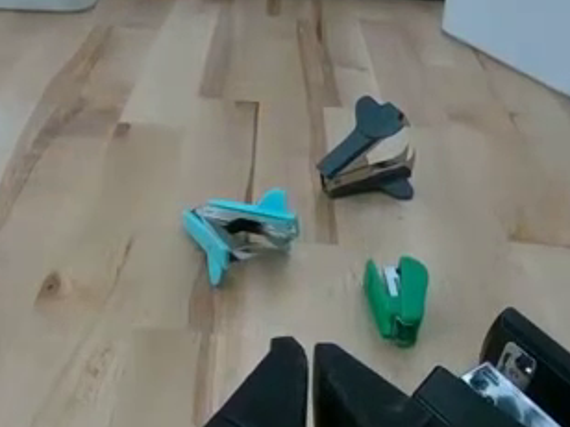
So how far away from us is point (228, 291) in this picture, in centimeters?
Roughly 22.7cm.
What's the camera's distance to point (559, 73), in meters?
Roughly 0.428m.
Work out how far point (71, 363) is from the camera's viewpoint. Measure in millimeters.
Roughly 189mm.
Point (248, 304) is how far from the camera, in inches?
Roughly 8.7in.
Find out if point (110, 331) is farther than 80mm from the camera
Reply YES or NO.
YES.
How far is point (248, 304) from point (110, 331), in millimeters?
Roughly 51mm.
